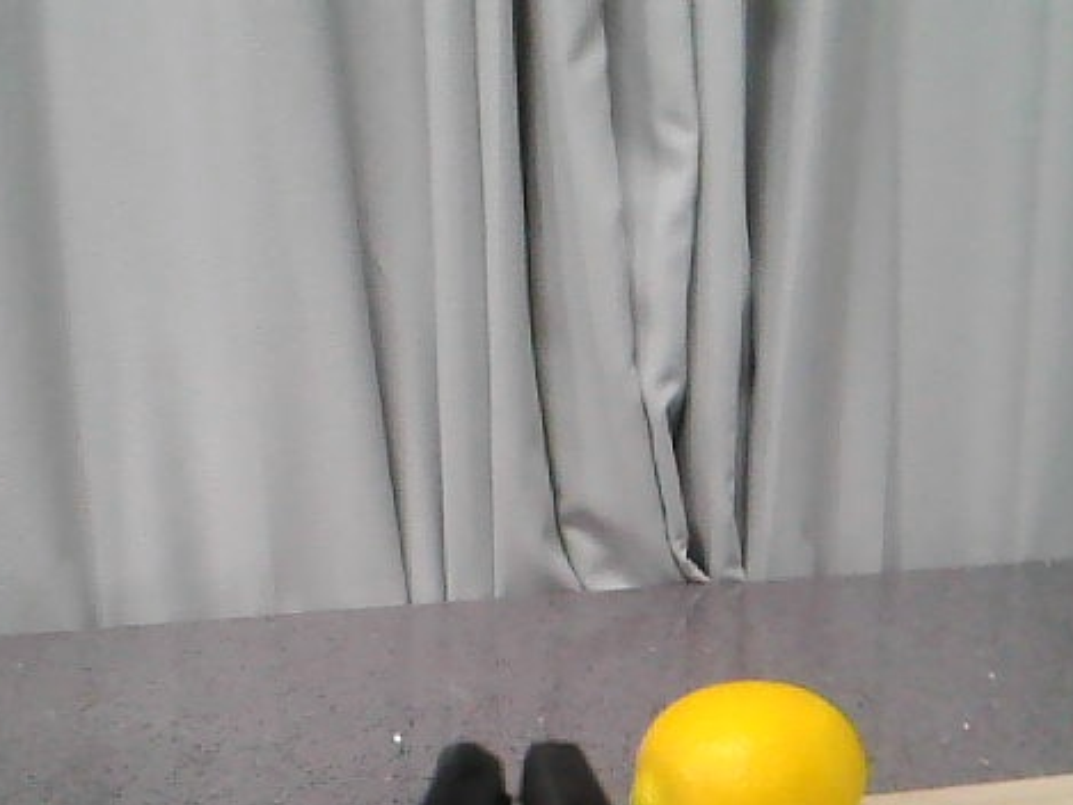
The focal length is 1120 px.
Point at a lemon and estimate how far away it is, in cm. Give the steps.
Position in the image: (753, 767)
Endpoints: (634, 780), (865, 780)
Size in the image = 865 - 634 = 231 px
Real size ≈ 7.9 cm
Depth = focal length × real size / size in the image = 1120 × 7.9 / 231 = 38.3 cm
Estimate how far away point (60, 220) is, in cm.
67.1
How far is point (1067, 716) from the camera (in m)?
0.555
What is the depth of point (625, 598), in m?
0.735
